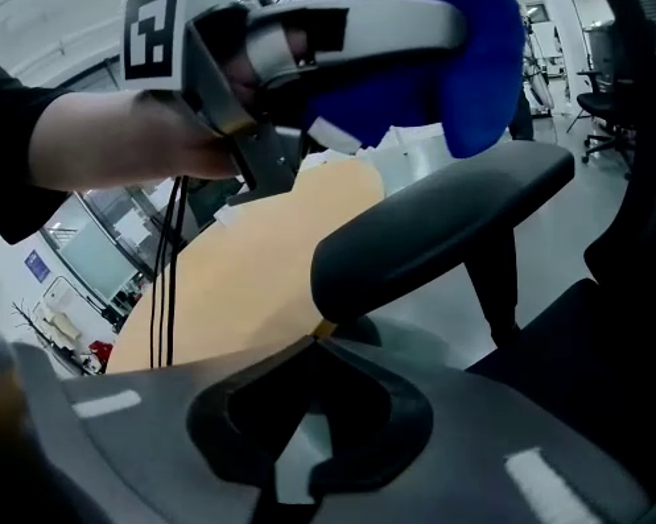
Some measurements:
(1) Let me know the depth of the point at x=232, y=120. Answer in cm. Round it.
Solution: 10 cm
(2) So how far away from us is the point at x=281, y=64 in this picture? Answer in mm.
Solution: 82 mm
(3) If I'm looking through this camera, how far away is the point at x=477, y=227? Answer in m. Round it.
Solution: 0.10 m
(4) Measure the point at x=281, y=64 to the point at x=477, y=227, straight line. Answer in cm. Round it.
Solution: 15 cm
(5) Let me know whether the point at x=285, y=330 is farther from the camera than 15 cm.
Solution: Yes
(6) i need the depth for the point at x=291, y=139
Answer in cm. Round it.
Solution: 11 cm
